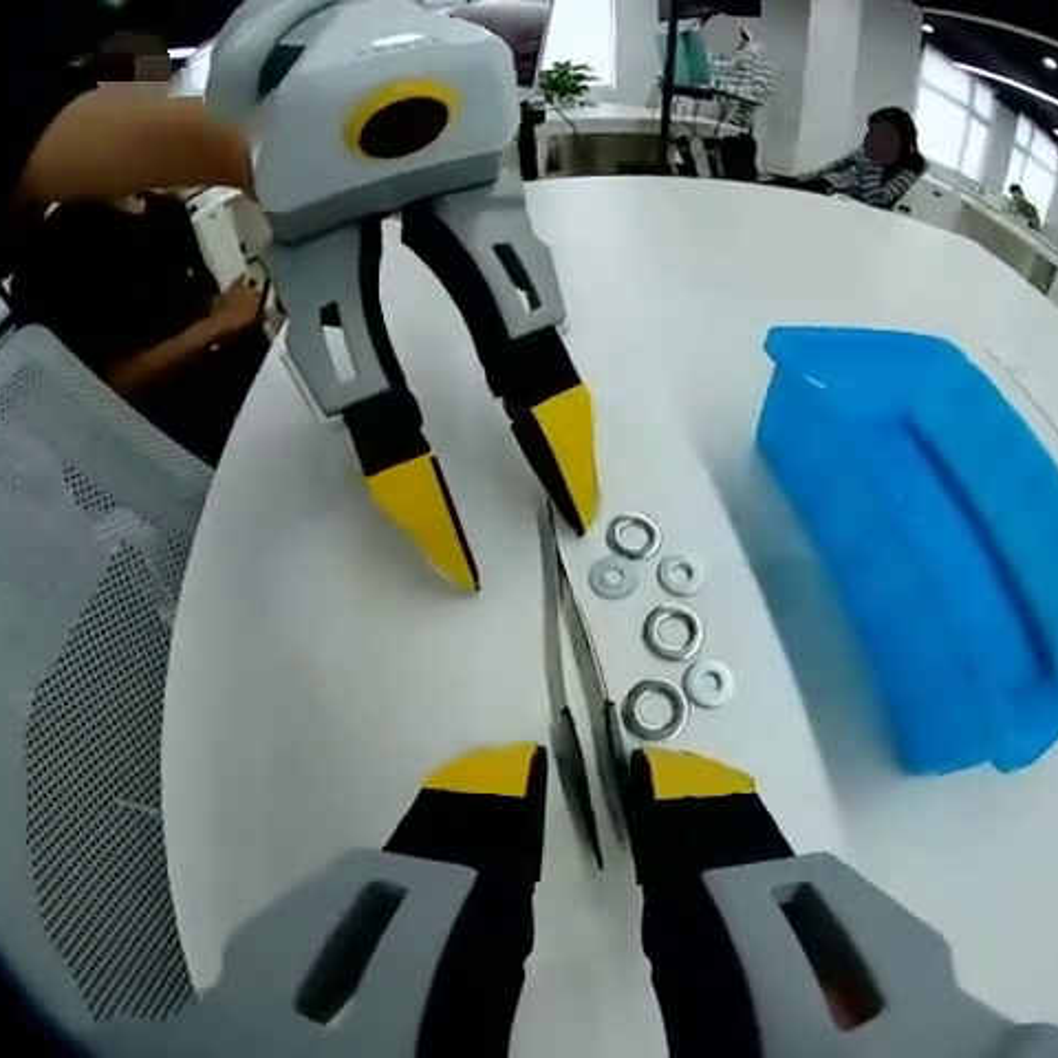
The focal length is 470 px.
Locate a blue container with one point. [946, 541]
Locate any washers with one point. [660, 631]
